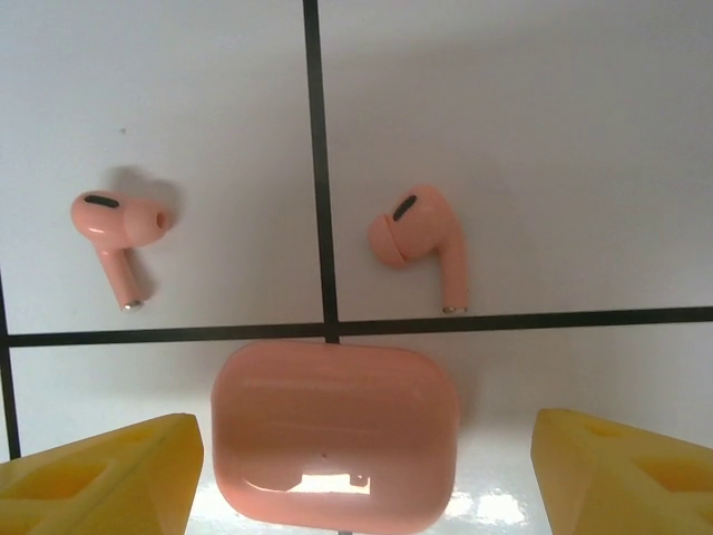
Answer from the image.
Taking depth into account, the spot at 368,214 and the coral-pink charging case at 334,435 are 54 mm apart.
Taking depth into account, the spot at 198,414 and the spot at 160,255 are 46 mm apart.
Taking depth into account, the spot at 160,268 and the spot at 506,447 are 105 mm apart.
Taking depth into account, the spot at 666,127 and the spot at 322,167 are 84 mm apart.
The camera is separated from the coral-pink charging case at 334,435 by 98 mm.
The camera depth at the spot at 198,414 is 124 mm.
